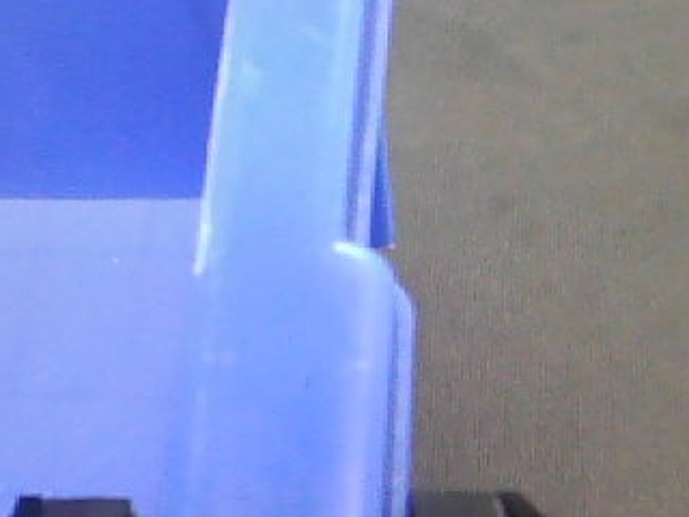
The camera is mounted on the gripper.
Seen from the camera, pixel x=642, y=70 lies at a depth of 58.4 cm.
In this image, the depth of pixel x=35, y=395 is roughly 29.2 cm.
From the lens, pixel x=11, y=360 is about 29.7 cm away.
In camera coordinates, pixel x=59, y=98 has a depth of 28.0 cm.
